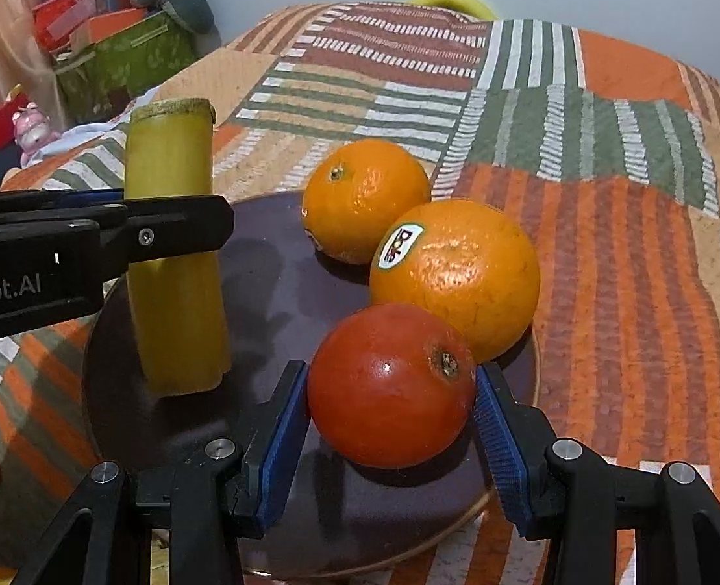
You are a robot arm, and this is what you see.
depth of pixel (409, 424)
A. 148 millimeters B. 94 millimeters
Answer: B
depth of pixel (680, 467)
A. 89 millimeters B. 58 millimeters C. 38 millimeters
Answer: B
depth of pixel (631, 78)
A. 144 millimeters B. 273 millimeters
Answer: B
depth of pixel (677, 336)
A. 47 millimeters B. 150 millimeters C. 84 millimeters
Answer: B
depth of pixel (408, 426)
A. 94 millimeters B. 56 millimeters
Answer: A
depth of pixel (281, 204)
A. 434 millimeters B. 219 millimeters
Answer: B
